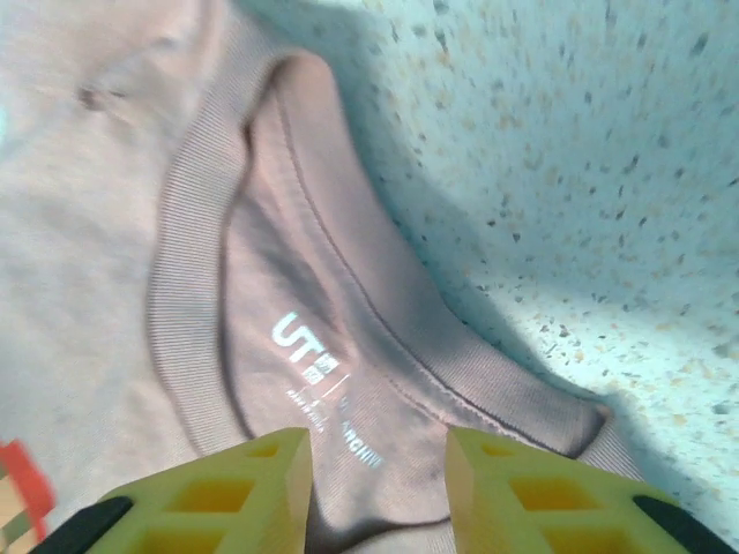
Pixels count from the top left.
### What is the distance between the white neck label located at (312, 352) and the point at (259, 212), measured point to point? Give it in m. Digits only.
0.049

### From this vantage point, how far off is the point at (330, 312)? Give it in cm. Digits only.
14.7

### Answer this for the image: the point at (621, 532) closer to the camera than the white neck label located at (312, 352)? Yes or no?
Yes.

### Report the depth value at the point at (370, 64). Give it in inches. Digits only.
5.5

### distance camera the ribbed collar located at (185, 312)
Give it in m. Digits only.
0.150

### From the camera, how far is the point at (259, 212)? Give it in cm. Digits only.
15.0

